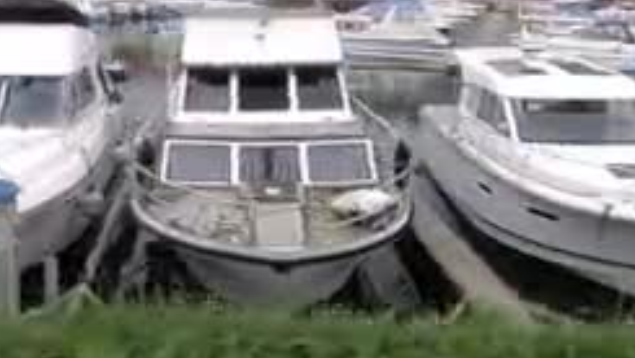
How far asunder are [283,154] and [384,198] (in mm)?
1557

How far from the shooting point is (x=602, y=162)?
1399 cm

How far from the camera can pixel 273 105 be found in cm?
1426

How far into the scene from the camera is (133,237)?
1435 cm

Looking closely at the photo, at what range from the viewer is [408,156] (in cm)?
1630

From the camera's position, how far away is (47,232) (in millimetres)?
12014

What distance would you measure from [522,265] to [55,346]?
11.8 m

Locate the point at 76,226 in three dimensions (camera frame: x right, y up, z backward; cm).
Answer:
(-286, -57, -1293)

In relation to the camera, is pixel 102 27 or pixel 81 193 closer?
pixel 81 193

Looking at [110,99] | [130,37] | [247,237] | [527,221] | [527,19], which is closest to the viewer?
[247,237]

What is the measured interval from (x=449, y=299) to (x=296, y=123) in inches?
111

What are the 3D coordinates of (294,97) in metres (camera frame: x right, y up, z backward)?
(-0.31, 1.06, -14.26)

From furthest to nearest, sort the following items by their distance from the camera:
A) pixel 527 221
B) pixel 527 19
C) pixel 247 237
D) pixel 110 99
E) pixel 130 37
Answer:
pixel 130 37 → pixel 527 19 → pixel 110 99 → pixel 527 221 → pixel 247 237

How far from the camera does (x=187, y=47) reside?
15057 mm

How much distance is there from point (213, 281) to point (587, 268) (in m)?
4.67

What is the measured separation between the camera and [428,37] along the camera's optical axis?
117 ft

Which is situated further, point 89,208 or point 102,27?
point 102,27

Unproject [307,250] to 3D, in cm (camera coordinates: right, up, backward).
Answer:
(-11, -71, -1108)

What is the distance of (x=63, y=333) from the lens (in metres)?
3.58

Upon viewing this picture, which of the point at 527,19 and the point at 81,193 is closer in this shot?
the point at 81,193

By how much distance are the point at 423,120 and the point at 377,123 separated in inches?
111

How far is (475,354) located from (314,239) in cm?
782

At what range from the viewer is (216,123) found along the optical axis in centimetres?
1360
